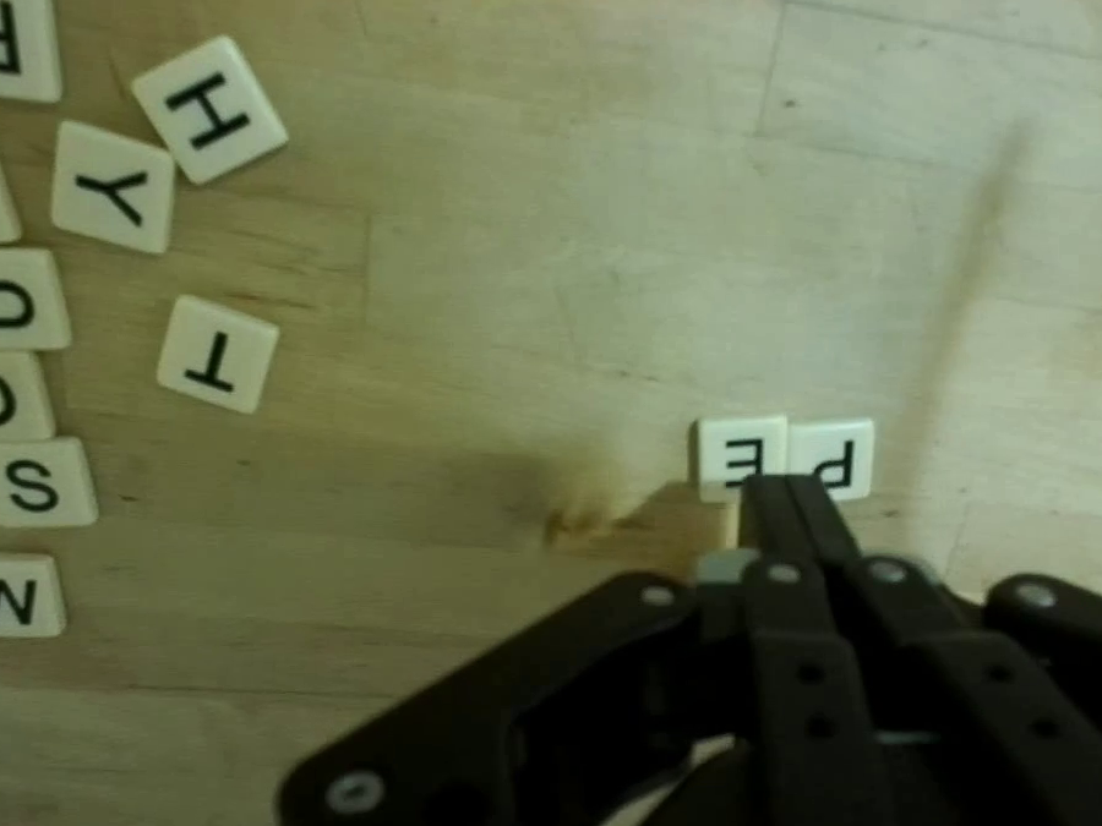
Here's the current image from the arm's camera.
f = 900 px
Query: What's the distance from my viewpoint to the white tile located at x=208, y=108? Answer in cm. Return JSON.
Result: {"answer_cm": 15.2}
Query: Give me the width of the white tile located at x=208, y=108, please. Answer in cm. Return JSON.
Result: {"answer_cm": 1.9}
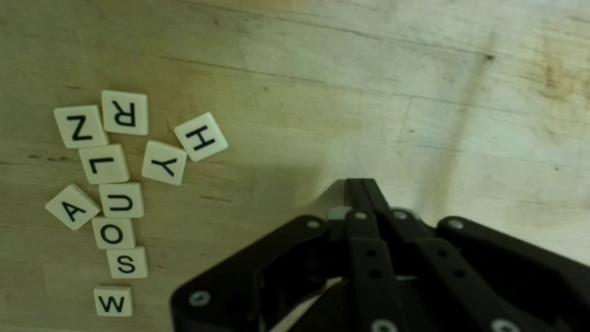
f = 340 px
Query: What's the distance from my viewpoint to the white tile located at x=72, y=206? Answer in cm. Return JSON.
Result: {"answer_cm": 16.7}
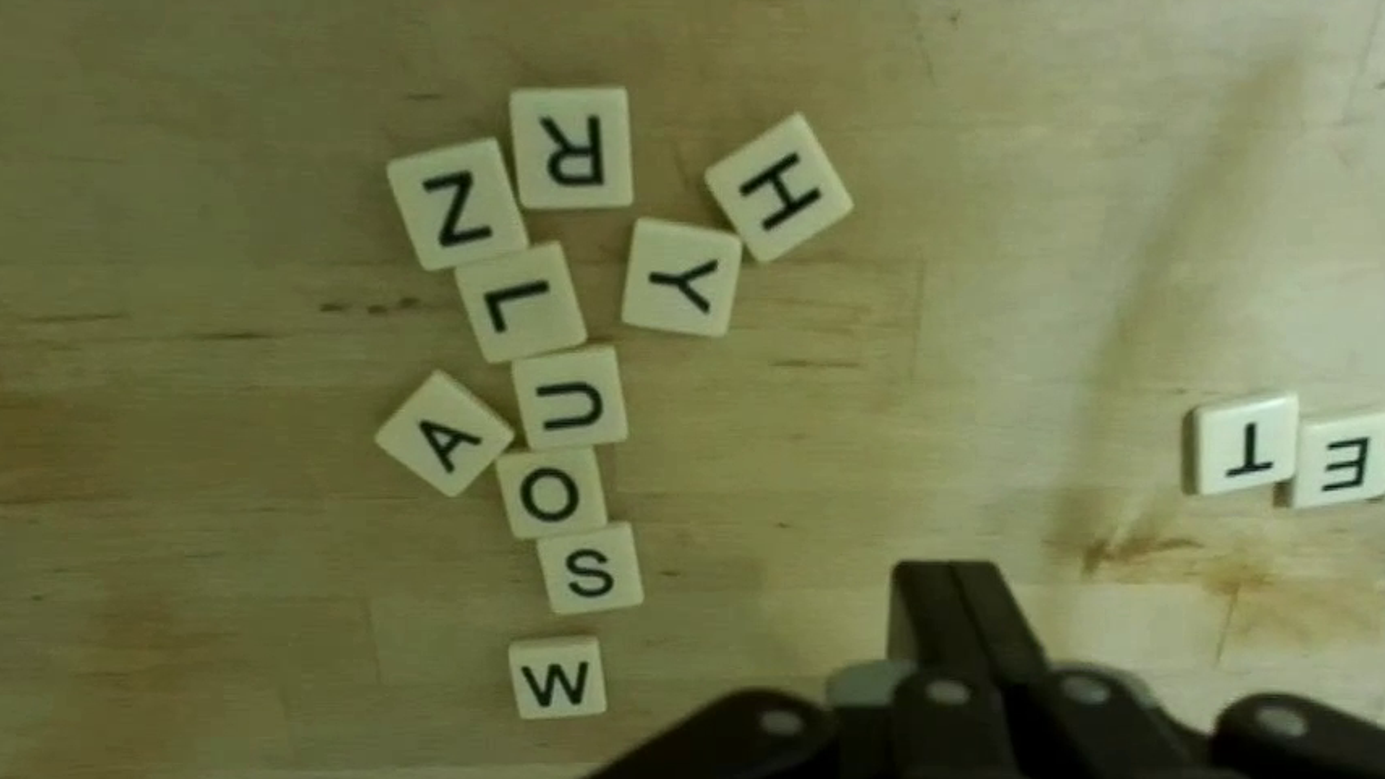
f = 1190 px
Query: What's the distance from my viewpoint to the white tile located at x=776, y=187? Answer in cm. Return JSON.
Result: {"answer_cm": 19.7}
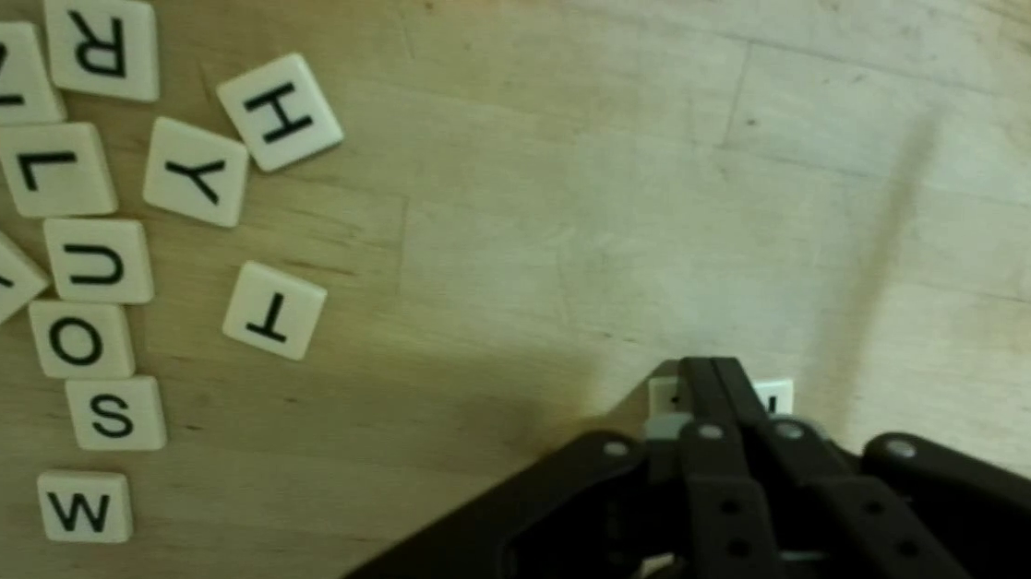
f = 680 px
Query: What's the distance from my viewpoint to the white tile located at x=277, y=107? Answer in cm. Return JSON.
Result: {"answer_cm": 13.9}
